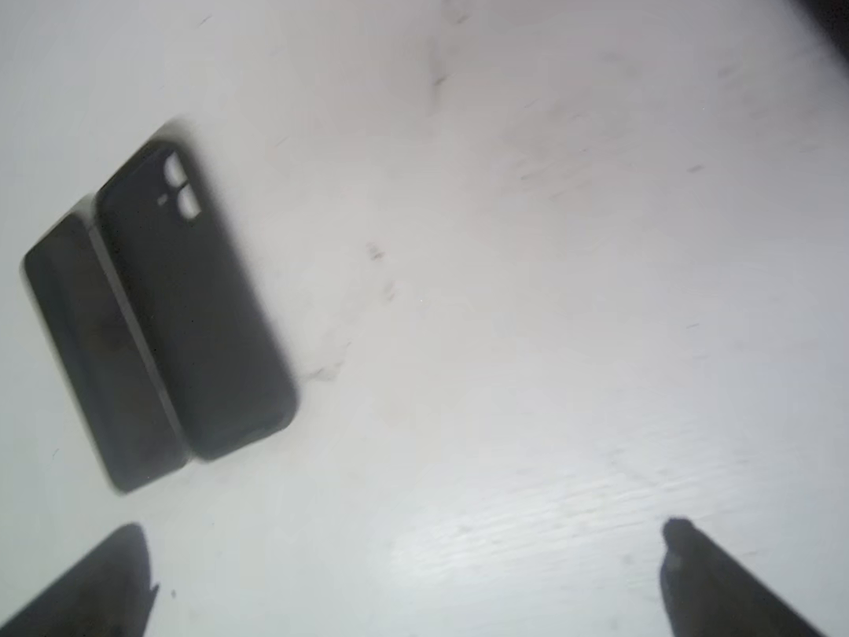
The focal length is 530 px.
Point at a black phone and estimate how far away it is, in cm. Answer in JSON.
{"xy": [104, 359], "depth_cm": 30.3}
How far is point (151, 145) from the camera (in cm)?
27.6
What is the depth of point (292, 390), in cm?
26.0
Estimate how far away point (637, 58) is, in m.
0.19
